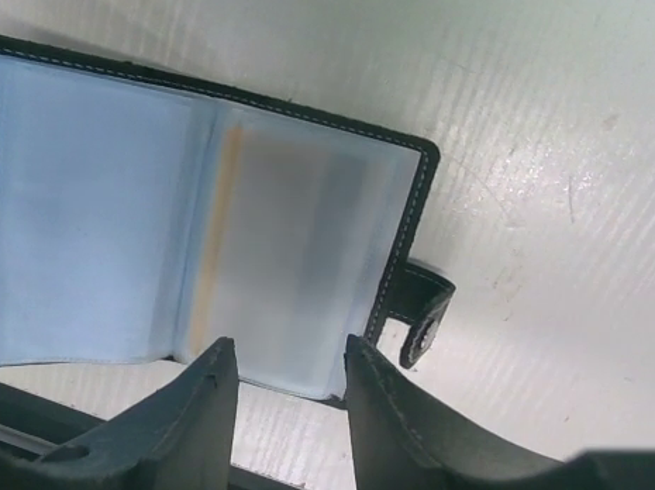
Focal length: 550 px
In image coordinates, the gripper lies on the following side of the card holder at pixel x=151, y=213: right.
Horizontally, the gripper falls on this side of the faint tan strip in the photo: right
